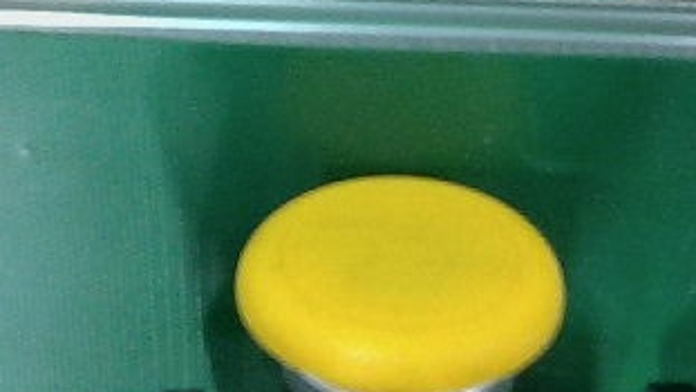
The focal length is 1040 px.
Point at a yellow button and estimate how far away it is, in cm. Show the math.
Pixel: (388, 285)
Edges: (236, 288), (562, 288)
Apparent span = 562 - 236 = 326 px
True span ≈ 4.0 cm
Distance from the camera = focal length × true span / apparent span = 1040 × 4.0 / 326 = 12.8 cm
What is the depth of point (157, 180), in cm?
14.7
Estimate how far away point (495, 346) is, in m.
0.121
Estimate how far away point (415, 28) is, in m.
0.139
